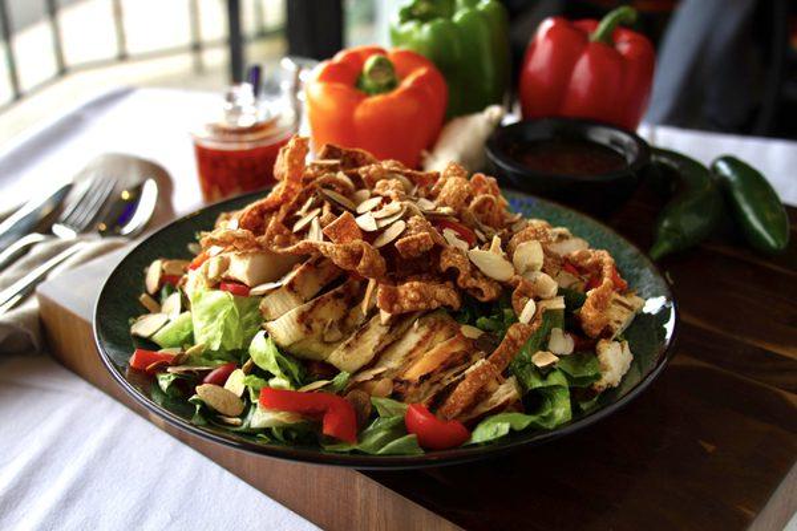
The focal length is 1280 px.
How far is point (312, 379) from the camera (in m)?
0.61
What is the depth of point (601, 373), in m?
0.60
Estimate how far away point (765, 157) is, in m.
0.95
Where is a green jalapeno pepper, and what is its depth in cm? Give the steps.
Location: (686, 205)
Opposite edges: (682, 250), (691, 158)
Span in the image = sqrt((691 - 682)**2 + (250 - 158)**2) = 92 px
Physical span ~ 5.5 cm
Distance from the camera = focal length * physical span / span in the image = 1280 * 5.5 / 92 = 76.5 cm
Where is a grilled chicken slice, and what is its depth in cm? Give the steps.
Location: (315, 323)
Opposite edges: (280, 347), (361, 286)
Span in the image = sqrt((361 - 280)**2 + (347 - 286)**2) = 101 px
Physical span ~ 4.8 cm
Distance from the camera = focal length * physical span / span in the image = 1280 * 4.8 / 101 = 60.8 cm
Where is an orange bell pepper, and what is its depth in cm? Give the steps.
Location: (377, 102)
Opposite edges: (307, 96), (445, 108)
Span in the image = sqrt((445 - 307)**2 + (108 - 96)**2) = 139 px
Physical span ~ 9.3 cm
Distance from the camera = focal length * physical span / span in the image = 1280 * 9.3 / 139 = 85.6 cm
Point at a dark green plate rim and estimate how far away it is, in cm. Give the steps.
Location: (392, 461)
Opposite edges: (105, 365), (671, 345)
Span in the image = sqrt((671 - 105)**2 + (365 - 345)**2) = 566 px
Physical span ~ 24.5 cm
Distance from the camera = focal length * physical span / span in the image = 1280 * 24.5 / 566 = 55.4 cm
